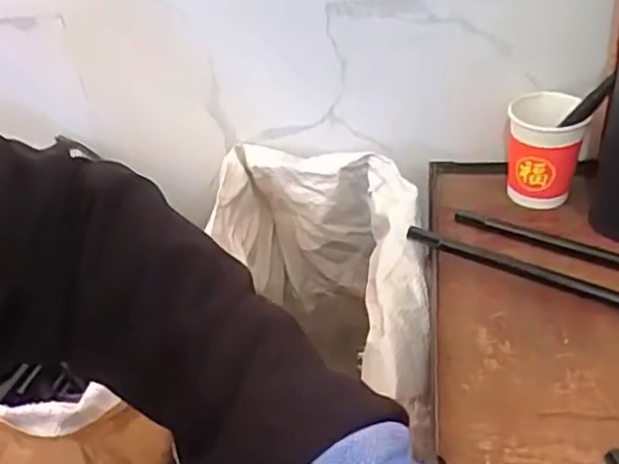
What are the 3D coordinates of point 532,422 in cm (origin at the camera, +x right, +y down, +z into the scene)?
(13.6, 11.7, 39.9)

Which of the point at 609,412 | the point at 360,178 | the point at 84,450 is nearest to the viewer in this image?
the point at 609,412

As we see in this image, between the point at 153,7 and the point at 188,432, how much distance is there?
0.44m

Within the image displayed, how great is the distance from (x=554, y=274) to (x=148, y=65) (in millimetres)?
421

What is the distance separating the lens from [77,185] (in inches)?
11.41

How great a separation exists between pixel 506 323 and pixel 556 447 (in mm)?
108

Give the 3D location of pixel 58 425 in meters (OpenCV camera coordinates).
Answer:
(-0.166, 0.128, 0.431)

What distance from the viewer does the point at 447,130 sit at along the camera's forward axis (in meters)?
0.96

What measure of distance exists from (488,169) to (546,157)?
8.1 cm

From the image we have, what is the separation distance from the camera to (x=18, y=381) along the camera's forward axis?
19.07 inches

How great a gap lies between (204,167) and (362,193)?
17.4cm

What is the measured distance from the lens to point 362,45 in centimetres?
70.8

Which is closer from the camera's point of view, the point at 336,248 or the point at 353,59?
the point at 336,248

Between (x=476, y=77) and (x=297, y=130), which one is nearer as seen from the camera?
(x=297, y=130)

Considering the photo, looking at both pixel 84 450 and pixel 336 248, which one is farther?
pixel 336 248

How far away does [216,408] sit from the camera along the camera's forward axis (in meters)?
0.26

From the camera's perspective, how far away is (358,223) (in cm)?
65.5

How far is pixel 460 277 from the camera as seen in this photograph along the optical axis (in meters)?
0.51

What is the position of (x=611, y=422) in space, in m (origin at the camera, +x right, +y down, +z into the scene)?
(0.183, 0.116, 0.396)

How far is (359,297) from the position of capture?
702 mm

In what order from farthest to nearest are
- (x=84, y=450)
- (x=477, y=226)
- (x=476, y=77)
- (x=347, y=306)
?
1. (x=476, y=77)
2. (x=347, y=306)
3. (x=477, y=226)
4. (x=84, y=450)

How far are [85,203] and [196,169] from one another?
426mm

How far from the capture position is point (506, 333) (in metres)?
0.47
